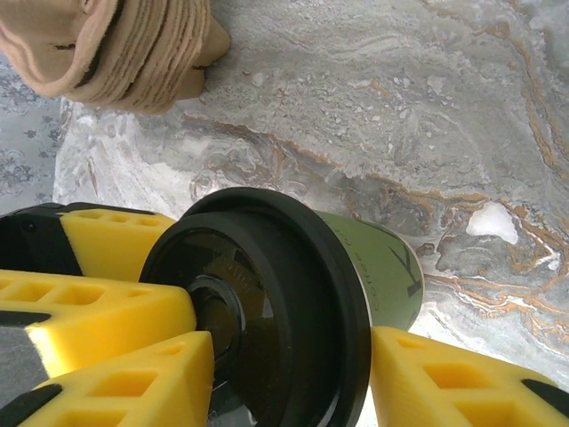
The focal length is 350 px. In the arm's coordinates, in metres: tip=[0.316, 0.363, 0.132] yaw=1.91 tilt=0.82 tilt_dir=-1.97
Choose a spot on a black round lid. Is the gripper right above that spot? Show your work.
Black round lid: at (268, 275)
Where the gripper would land: (289, 345)
Offset right in the picture ≈ 0.002 m
Offset up in the picture ≈ 0.020 m
Picture right, in the arm's axes = (cos(yaw), sin(yaw)) = (cos(1.91), sin(1.91)) = (-0.333, 0.943)
Picture up, in the arm's axes = (-sin(yaw), cos(yaw)) = (-0.943, -0.333)
Move = offset right × picture right + offset up × picture up = 0.002 × (-0.333, 0.943) + 0.020 × (-0.943, -0.333) = (-0.020, -0.005) m
Target = tip + move = (0.316, 0.363) + (-0.020, -0.005) = (0.296, 0.358) m
Distance to move = √((-0.020)² + (-0.005)²) = 0.021 m
Lined up (within 0.02 m)? 0.021 ≥ 0.02, so no
